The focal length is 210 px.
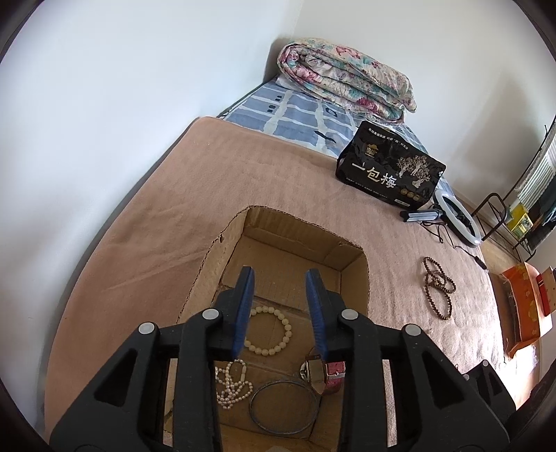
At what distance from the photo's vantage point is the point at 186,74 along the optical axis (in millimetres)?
317

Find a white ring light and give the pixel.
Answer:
[458,215]

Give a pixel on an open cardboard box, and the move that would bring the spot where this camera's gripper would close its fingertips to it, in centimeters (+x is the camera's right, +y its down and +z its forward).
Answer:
[209, 264], offset (-7.0, 1.1, 7.5)

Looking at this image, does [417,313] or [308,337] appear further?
[417,313]

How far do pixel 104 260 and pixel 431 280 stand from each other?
56.8 centimetres

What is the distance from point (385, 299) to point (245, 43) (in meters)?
0.750

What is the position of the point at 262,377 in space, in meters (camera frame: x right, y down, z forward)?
(-0.017, 0.170, 0.184)

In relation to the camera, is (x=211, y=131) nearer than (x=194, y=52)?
No

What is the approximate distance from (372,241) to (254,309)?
9.92 inches

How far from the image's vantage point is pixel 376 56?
3.364 ft

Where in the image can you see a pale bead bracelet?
[267,332]

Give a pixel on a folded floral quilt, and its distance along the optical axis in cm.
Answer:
(348,82), 85.8 cm

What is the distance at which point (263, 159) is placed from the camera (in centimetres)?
43.2

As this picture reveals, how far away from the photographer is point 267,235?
11.34 inches

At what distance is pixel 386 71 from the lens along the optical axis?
2.489 feet

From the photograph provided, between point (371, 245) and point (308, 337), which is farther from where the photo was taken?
point (371, 245)

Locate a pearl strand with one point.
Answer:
(232, 384)

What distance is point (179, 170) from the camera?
34.7 centimetres

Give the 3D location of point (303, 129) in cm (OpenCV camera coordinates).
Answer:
(7.4, -27.1, 60.9)

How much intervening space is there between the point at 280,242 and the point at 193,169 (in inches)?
8.31

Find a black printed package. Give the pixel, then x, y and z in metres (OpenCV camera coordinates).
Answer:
(390, 170), at (0.243, -0.107, 0.414)

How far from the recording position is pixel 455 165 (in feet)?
4.648

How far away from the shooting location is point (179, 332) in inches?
2.64
